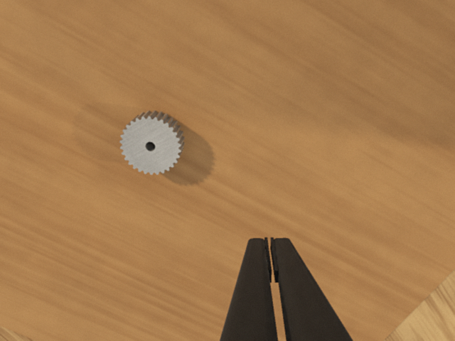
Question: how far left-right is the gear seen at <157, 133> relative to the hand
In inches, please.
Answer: 2.1 inches to the left

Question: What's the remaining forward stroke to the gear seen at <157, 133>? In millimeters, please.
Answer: 79 millimeters

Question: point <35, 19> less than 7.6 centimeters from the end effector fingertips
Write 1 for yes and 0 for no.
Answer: 0

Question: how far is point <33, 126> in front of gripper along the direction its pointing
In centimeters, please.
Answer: 9.5 centimeters

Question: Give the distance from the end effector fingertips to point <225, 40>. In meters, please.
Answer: 0.112 meters

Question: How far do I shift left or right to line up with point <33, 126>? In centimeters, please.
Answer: 12.8 centimeters to the left

